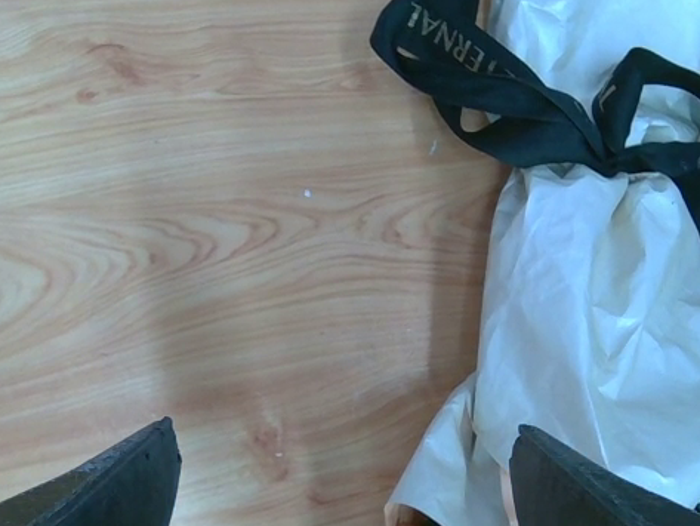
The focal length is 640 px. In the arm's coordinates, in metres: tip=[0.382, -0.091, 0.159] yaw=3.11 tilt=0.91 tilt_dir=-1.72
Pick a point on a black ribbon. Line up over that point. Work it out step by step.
Black ribbon: at (437, 49)
Where the gripper would land: (293, 400)
Error right in the image ≈ 0.054 m
Error up in the image ≈ 0.149 m
Image right, in the arm's axes = (cos(yaw), sin(yaw)) = (cos(3.11), sin(3.11)) = (-1.000, 0.032)
Image up, in the arm's axes = (-sin(yaw), cos(yaw)) = (-0.032, -1.000)
Move = error right × image right + error up × image up = 0.054 × (-1.000, 0.032) + 0.149 × (-0.032, -1.000) = (-0.059, -0.147) m
New position = tip + move = (0.382, -0.091) + (-0.059, -0.147) = (0.323, -0.238) m
Distance to move = √((-0.059)² + (-0.147)²) = 0.158 m
Lined up before the move (within 0.02 m)? 0.158 ≥ 0.02, so no
